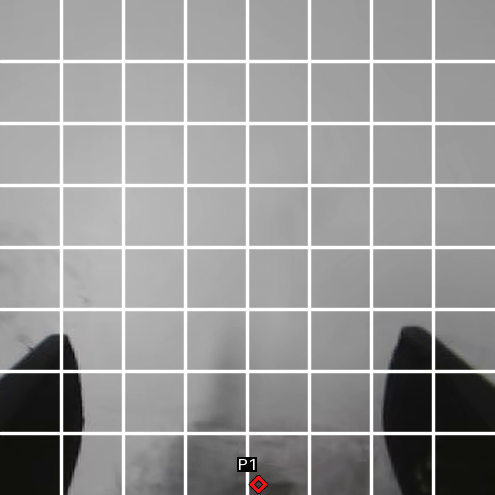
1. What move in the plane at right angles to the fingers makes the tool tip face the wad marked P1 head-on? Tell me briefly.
Go 1 centimetre right and 8 centimetres down.
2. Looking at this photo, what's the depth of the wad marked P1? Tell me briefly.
I'd say 20 centimetres.
